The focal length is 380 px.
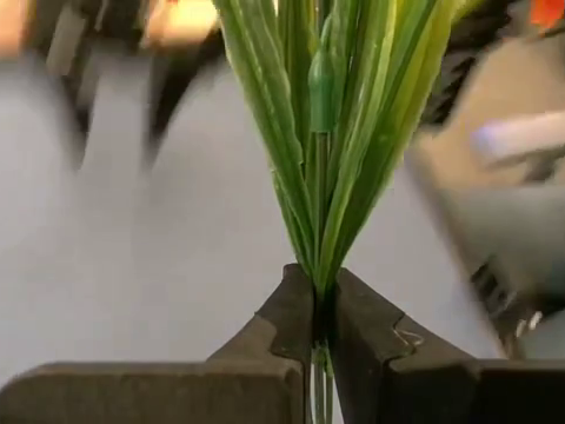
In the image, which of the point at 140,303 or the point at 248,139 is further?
the point at 248,139

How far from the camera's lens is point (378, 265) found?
0.370 m

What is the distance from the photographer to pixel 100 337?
1.026 feet

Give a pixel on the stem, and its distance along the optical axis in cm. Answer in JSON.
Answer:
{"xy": [319, 283], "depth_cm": 9.1}

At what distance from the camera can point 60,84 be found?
0.345 meters

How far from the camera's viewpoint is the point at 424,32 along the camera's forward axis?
0.082 meters

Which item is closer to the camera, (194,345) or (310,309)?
(310,309)

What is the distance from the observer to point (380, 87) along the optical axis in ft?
0.277

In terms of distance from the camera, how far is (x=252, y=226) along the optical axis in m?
0.381

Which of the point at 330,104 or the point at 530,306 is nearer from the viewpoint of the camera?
the point at 330,104

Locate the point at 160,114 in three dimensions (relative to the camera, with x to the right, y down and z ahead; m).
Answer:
(-0.113, -0.090, 0.355)

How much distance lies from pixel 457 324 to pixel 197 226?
0.856 feet

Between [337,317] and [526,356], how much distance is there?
1.122ft

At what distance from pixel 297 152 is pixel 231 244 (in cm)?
28.5

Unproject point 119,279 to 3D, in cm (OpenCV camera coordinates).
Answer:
(-14.6, 6.1, 34.0)

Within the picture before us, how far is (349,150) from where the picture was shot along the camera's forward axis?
8.9 centimetres

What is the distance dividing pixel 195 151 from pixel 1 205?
0.198 meters

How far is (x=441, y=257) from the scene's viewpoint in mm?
382
